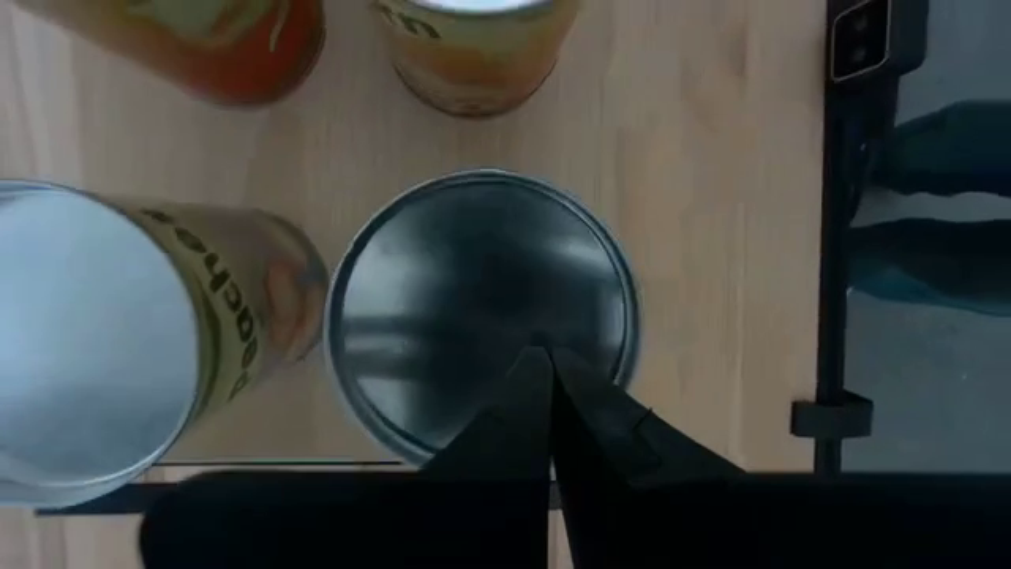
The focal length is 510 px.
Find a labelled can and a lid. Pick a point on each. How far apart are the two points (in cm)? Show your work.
Labelled can: at (476, 48), depth ≈ 12.3 cm
Lid: at (100, 348), depth ≈ 11.3 cm
Difference across the image ≈ 11.0 cm
Depth difference = 12.3 - 11.3 = 1.0 cm
Straight-line distance = √(difference across the image² + depth difference²) = √(11.0² + 1.0²) = 11.0 cm
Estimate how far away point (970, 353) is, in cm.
125.8
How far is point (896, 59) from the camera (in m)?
0.31
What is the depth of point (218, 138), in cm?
19.5
